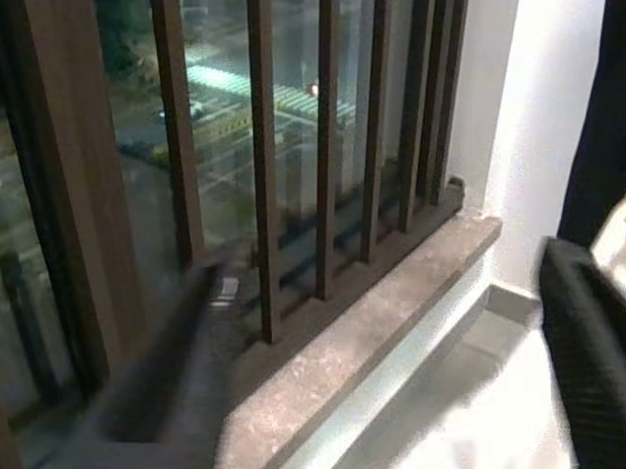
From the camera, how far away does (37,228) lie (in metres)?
0.586

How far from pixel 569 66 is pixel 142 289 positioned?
2.668 feet

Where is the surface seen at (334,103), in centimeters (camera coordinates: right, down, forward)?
(2.9, -16.9, 84.9)

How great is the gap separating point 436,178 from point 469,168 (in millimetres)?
105

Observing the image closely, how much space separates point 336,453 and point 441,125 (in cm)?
60.6

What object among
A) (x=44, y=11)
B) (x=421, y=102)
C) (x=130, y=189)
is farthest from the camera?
(x=421, y=102)

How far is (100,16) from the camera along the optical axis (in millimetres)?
561

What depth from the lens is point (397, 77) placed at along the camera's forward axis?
41.53 inches

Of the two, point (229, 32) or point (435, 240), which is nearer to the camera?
point (229, 32)

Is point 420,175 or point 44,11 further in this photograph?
point 420,175

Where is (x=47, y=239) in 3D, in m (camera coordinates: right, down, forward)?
(-0.242, 0.006, 0.593)

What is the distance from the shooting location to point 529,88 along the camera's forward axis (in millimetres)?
1152

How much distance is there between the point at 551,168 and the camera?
3.951 feet

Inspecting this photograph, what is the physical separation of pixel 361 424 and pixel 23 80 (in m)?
0.782

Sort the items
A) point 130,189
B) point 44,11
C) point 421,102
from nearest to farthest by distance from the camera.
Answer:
point 44,11
point 130,189
point 421,102

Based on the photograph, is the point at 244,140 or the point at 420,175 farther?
the point at 420,175

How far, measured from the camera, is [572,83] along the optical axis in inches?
43.61

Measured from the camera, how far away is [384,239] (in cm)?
113.4

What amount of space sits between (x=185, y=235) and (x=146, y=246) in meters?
0.049

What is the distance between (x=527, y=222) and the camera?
50.77 inches

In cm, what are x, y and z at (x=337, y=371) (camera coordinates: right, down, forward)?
(3.6, 20.1, 92.4)

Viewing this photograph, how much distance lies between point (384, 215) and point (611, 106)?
23.32 inches

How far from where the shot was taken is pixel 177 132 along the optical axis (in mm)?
627
